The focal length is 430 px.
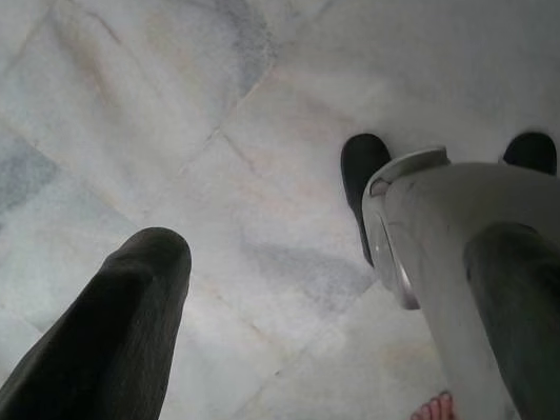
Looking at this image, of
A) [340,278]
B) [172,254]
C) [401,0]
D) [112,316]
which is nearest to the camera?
[112,316]

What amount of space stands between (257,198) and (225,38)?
20.8 cm

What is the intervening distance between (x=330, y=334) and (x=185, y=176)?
0.304 m

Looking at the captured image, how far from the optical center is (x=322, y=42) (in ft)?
1.771

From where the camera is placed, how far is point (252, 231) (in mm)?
599

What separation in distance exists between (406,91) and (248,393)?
48.8 centimetres

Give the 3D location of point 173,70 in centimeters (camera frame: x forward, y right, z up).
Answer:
(56.7, -13.7, 18.0)

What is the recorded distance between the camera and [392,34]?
529 millimetres

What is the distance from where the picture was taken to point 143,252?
8.5 centimetres

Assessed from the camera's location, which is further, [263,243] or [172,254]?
[263,243]

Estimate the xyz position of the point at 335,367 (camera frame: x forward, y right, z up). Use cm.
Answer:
(62.7, 8.2, -23.5)

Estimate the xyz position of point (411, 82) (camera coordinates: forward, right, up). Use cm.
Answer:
(53.9, 16.5, 16.0)

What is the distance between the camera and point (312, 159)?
57.2cm

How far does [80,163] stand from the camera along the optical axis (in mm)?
603

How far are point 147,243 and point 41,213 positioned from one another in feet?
2.019

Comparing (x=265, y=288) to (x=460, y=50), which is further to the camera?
(x=265, y=288)

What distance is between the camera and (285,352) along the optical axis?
63.0cm

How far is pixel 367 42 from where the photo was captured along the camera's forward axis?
53.4 centimetres

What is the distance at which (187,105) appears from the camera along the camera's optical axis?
0.574 meters

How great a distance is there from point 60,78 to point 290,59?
304 mm

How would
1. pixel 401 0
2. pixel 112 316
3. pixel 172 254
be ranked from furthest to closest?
1. pixel 401 0
2. pixel 172 254
3. pixel 112 316

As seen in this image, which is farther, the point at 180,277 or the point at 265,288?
the point at 265,288
